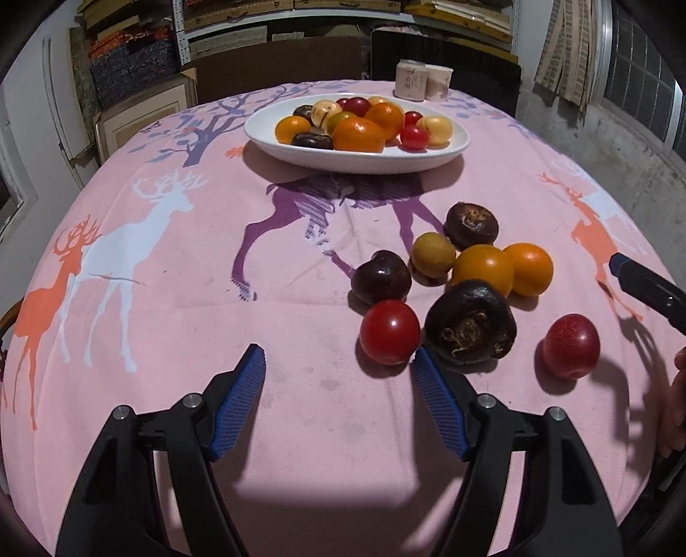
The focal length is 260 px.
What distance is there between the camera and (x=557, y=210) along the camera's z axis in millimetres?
206

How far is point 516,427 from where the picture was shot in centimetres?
6.1

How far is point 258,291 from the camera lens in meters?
0.149

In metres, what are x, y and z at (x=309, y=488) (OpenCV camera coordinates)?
(-0.012, 0.088, 0.087)

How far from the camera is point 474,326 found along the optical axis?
104 mm

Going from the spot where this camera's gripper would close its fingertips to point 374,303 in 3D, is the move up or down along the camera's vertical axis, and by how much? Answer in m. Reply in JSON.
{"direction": "up", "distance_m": 0.024}

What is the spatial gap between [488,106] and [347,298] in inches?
24.93

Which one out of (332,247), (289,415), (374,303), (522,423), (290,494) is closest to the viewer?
(522,423)

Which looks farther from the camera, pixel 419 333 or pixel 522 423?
pixel 419 333

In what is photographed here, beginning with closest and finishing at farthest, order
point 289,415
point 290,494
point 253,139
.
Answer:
1. point 290,494
2. point 289,415
3. point 253,139

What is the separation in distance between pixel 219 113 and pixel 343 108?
11.40 inches

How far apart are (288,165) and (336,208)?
0.084 meters

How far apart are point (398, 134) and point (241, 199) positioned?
18.0cm

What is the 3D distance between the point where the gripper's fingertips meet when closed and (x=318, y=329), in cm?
1.6

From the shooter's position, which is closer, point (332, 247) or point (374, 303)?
point (374, 303)

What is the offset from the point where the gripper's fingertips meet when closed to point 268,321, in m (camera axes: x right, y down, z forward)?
(-0.038, -0.014, 0.007)

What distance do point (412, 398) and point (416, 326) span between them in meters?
0.035

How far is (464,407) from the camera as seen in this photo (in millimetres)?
71

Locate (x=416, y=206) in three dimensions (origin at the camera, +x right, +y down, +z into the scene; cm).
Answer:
(6.3, -6.1, 20.1)

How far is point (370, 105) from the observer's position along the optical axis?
276 millimetres

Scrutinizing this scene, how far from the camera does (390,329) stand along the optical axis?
111 millimetres

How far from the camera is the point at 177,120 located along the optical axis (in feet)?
1.327

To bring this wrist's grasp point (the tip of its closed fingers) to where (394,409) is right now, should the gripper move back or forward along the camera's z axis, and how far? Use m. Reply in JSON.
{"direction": "back", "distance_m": 0.021}

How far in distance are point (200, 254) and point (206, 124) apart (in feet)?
1.112

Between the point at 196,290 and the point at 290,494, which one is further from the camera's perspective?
the point at 196,290

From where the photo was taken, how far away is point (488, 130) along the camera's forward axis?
34.3 centimetres

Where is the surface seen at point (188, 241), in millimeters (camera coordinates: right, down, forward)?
(-115, -32, 176)
